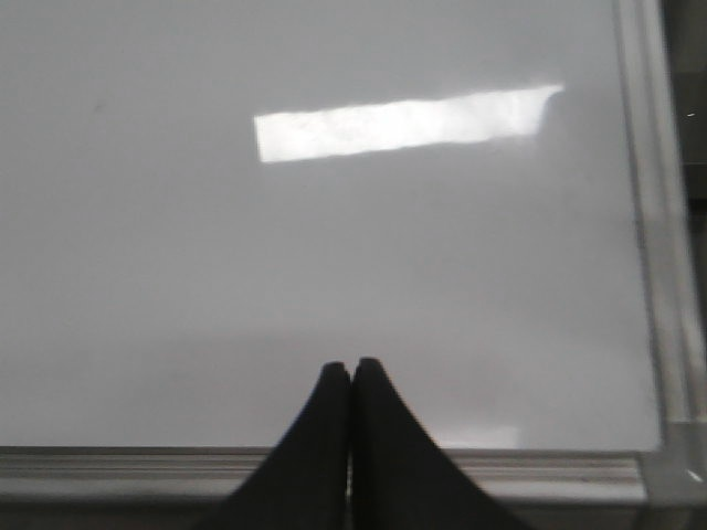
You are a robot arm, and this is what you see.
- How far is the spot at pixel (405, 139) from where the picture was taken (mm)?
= 248
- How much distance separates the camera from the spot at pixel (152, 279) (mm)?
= 232
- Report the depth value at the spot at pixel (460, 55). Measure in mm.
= 258
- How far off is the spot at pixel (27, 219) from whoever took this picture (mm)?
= 240
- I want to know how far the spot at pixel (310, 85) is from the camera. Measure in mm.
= 256
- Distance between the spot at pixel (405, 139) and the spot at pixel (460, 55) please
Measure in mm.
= 51
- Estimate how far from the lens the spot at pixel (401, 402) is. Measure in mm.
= 94
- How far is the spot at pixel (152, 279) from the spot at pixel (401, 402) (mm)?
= 169
